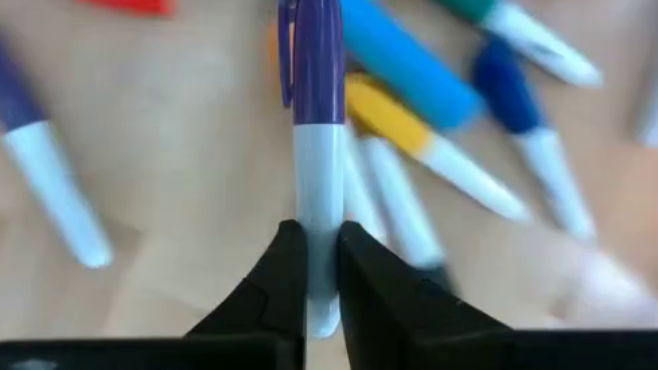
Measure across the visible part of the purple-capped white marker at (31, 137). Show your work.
Physical size: about 1.5 cm
Endpoints: (8, 150), (52, 126)
Apparent size = sqrt((52 - 8)^2 + (150 - 126)^2) = 50 px
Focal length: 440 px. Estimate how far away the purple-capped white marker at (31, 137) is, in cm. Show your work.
Depth = focal length * physical size / apparent size = 440 * 1.5 / 50 = 13.2 cm
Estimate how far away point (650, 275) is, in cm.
18.7
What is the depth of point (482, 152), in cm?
16.7
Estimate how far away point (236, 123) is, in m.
0.151
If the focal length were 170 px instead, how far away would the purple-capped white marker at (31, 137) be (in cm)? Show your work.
Depth = focal length * physical size / apparent size = 170 * 1.5 / 50 = 5.1 cm
